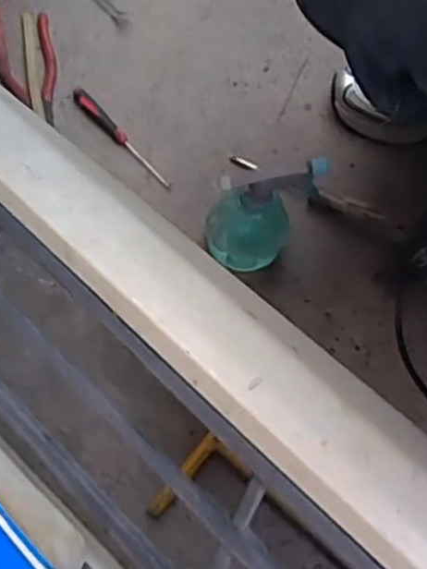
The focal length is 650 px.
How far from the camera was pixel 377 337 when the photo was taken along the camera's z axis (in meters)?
0.721

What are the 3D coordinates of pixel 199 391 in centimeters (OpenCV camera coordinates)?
(-0.8, 5.4, 34.8)

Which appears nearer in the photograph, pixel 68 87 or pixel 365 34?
pixel 365 34

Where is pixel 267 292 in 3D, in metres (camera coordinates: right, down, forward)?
(0.057, 0.006, 0.718)

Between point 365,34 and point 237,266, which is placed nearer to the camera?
point 365,34

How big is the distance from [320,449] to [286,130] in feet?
1.742

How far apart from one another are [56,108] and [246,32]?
263 millimetres

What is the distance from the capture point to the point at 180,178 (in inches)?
29.76

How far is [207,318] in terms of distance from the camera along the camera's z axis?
35.1 cm

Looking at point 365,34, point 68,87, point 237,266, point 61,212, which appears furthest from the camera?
point 68,87

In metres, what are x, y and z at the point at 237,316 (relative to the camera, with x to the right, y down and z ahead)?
(0.012, 0.016, 0.356)

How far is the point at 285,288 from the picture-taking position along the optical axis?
2.368 feet

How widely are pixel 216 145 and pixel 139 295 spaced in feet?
1.470

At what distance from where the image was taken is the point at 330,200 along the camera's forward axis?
0.753 m

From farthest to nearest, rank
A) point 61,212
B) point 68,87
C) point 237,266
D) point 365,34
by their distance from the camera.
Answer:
point 68,87 > point 237,266 > point 365,34 > point 61,212

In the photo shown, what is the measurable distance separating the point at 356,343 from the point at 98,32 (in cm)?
48.8

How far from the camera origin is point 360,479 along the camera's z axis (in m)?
0.327

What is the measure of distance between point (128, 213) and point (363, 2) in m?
0.191

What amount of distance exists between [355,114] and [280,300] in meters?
0.237

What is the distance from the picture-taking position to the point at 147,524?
653mm

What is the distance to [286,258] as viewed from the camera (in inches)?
28.74

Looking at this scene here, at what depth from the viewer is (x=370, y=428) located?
0.346 meters

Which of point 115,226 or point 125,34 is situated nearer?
point 115,226
